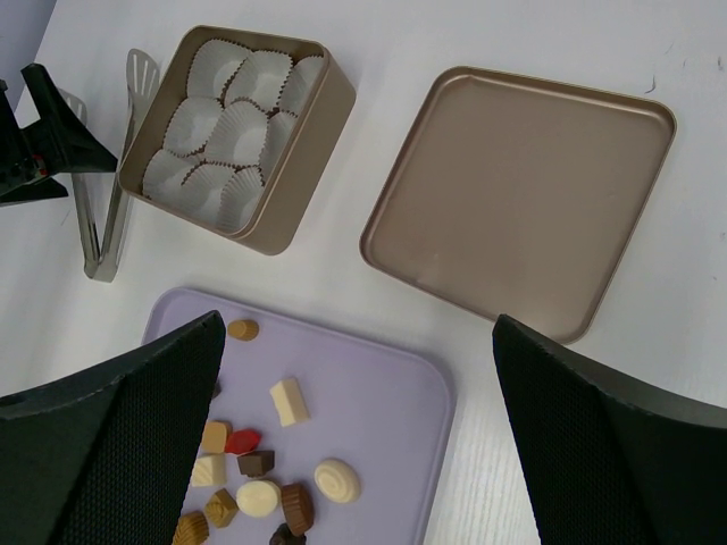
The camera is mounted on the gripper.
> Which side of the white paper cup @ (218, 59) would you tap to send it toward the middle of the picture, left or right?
left
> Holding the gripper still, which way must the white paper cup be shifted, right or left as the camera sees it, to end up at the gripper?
right
